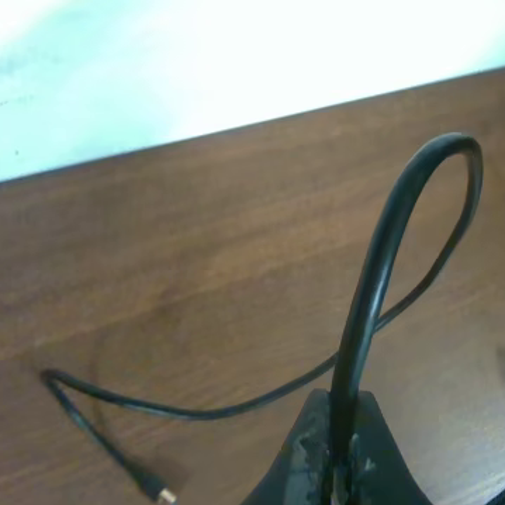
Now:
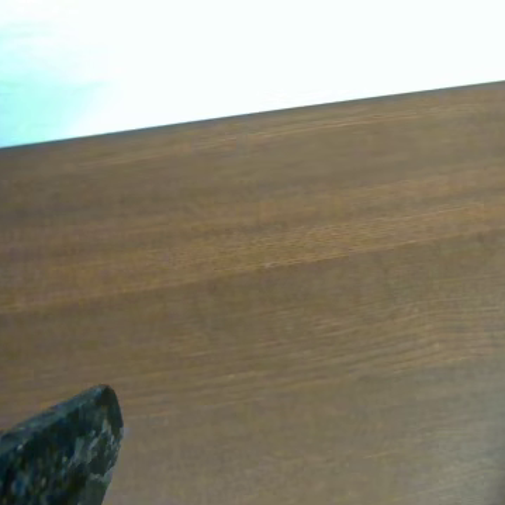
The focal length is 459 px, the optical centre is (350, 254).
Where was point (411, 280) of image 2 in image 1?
[205, 330]
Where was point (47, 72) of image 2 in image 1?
out of view
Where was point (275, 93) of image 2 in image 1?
[23, 157]
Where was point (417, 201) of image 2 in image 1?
[203, 248]
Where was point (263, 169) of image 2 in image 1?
[26, 239]
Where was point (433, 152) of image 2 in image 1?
[216, 196]
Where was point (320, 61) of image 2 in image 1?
[59, 120]
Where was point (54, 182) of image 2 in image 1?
out of view
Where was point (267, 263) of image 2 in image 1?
[39, 342]
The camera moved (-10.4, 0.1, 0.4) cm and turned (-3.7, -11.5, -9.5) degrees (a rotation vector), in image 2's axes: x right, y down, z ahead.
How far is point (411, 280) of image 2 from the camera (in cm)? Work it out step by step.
Match in image 1: (205, 330)
Lens distortion: small
Without the rotation = (205, 330) rotated by (3.7, 11.5, 9.5) degrees = (294, 281)
Disparity in x = 294 - 411 = -117 px
Pixels from centre = 294 - 350 = -56 px
Depth = (focal length * move right - pixels from centre * move ahead) / disparity = (459 * (-10.4) - (-56) * 0.4) / (-117) = (-4773.6 - (-22.4)) / (-117) = -4751.2 / (-117) = 40.6 cm
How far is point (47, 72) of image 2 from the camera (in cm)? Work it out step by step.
Match in image 1: out of view, so can't triangulate
Depth: about 32.4 cm
